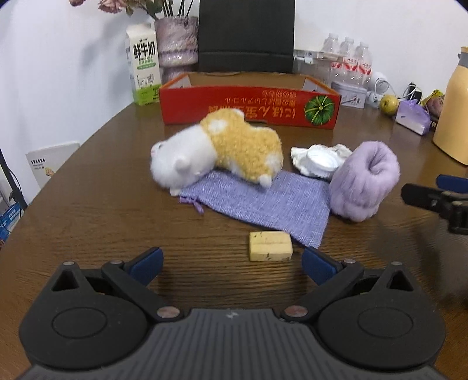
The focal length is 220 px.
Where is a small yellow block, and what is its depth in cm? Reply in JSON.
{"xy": [270, 249], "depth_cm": 15.4}
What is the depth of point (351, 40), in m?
0.502
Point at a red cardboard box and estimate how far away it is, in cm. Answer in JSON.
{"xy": [249, 106], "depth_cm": 35.4}
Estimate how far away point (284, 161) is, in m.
0.273
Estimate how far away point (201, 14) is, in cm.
42.1
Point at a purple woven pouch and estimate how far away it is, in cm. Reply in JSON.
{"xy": [257, 201], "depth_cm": 20.3}
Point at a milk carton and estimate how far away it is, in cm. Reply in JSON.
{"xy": [143, 73], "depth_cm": 46.7}
